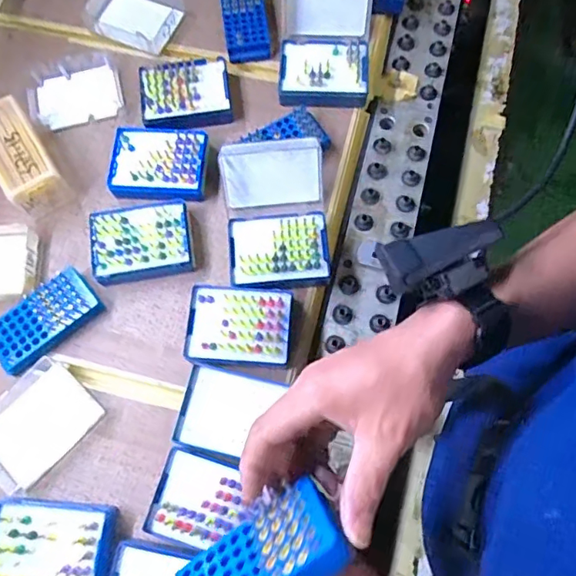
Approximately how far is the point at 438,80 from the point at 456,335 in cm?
46.1

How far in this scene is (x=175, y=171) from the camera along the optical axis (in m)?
0.568

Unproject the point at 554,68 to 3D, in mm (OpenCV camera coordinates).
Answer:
(727, -598, 1370)

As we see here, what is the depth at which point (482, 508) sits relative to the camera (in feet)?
1.097

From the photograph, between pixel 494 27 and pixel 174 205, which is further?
pixel 494 27

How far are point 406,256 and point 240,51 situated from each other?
1.452 feet

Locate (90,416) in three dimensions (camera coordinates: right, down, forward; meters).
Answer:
(-0.202, 0.132, 0.514)

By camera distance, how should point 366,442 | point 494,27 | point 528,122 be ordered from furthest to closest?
1. point 528,122
2. point 494,27
3. point 366,442

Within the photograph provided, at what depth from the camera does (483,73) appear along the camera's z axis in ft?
2.369

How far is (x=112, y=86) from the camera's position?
0.627m

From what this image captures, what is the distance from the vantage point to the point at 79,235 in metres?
0.581

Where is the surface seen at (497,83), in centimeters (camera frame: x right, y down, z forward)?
(29.8, -29.1, 71.4)

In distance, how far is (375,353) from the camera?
0.305m

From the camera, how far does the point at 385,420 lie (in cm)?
29.0

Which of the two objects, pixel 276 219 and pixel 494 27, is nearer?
pixel 276 219

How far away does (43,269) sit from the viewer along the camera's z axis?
1.882 feet

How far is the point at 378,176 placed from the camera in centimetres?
60.3

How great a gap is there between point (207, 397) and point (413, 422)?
0.844 ft

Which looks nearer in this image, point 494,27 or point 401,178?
point 401,178

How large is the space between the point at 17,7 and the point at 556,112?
1314 millimetres

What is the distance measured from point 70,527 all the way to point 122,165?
37.5 centimetres

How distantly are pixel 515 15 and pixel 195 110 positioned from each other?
51.9 centimetres

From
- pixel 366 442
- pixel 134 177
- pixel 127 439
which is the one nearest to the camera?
pixel 366 442
